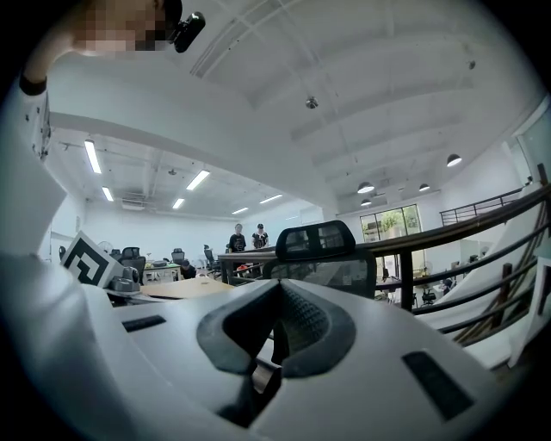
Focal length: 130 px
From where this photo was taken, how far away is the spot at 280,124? It's 269.0 cm away.
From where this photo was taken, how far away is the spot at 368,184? It's 317.2 cm away.
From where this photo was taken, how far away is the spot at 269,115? It's 241.8 cm away.
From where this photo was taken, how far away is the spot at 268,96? It's 193.9 cm away.
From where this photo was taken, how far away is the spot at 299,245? It's 61.6 cm away.
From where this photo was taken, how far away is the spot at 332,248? It's 55.6 cm away.
